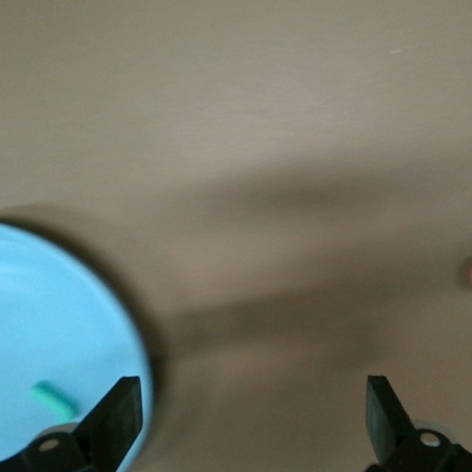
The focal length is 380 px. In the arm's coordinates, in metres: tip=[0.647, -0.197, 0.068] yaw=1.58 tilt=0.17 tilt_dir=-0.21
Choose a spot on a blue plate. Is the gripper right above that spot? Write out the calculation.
Blue plate: pixel (21, 306)
Spot straight below the gripper: (267, 309)
Error right in the image ~ -0.154 m
Error up in the image ~ 0.004 m
Image right, in the arm's axes = (cos(yaw), sin(yaw)) = (cos(1.58), sin(1.58)) = (-0.009, 1.000)
Image up, in the arm's axes = (-sin(yaw), cos(yaw)) = (-1.000, -0.009)
Move = error right * image right + error up * image up = -0.154 * (-0.009, 1.000) + 0.004 * (-1.000, -0.009) = (-0.003, -0.154) m
Goal = tip + move = (0.647, -0.197) + (-0.003, -0.154) = (0.644, -0.351) m
Distance to move = sqrt((-0.003)**2 + (-0.154)**2) = 0.154 m
Lined up (within 0.02 m)? 0.154 >= 0.02, so no
